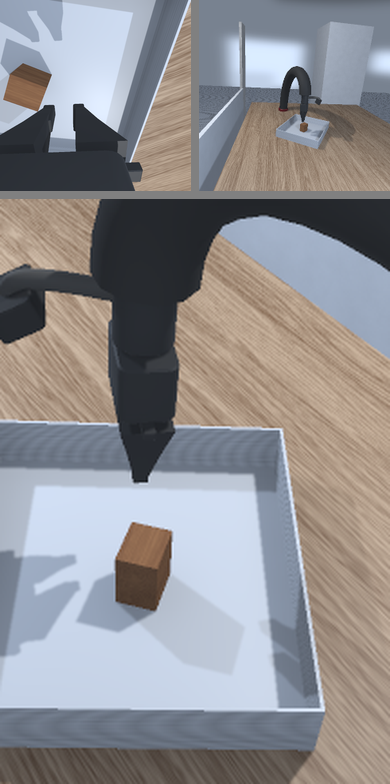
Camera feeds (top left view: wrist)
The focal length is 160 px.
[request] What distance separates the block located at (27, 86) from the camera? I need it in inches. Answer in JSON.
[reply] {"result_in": 6.9}
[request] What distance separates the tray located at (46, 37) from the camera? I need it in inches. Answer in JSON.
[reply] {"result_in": 8.0}
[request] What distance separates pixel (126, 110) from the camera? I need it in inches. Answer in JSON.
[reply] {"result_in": 10.5}
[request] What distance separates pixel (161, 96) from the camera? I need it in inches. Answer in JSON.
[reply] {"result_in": 10.6}
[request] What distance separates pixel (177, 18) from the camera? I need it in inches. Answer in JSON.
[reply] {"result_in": 7.1}
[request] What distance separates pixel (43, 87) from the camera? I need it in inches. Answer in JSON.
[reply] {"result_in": 7.0}
